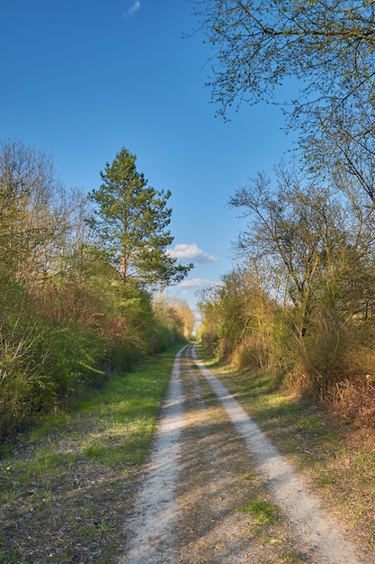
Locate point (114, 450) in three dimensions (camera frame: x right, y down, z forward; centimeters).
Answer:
(-147, 341, 758)

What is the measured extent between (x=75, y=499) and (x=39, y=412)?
16.9ft

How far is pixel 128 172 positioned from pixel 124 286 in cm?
788

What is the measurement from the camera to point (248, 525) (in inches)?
176

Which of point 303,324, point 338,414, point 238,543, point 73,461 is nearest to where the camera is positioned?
point 238,543

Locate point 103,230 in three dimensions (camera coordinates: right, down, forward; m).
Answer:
(-5.27, -3.26, 23.64)

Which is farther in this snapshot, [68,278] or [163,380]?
[163,380]

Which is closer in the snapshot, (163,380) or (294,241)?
(294,241)

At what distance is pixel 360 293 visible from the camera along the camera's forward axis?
10.2m

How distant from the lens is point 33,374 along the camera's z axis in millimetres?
9281

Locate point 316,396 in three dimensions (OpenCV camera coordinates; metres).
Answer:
(3.94, 3.51, 11.49)

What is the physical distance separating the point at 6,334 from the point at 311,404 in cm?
879

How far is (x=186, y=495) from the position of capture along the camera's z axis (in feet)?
17.8

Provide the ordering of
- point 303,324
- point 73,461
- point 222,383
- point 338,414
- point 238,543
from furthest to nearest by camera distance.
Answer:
point 222,383
point 303,324
point 338,414
point 73,461
point 238,543

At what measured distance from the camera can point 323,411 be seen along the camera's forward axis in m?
10.5

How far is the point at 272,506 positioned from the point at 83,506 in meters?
2.57

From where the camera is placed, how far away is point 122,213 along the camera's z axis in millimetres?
24391

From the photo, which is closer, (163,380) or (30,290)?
(30,290)

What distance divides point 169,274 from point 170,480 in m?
20.6

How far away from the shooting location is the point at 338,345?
10531 millimetres

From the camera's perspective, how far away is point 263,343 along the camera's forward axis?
19203 millimetres

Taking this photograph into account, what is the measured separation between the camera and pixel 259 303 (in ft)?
66.4

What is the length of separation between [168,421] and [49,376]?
11.3 feet
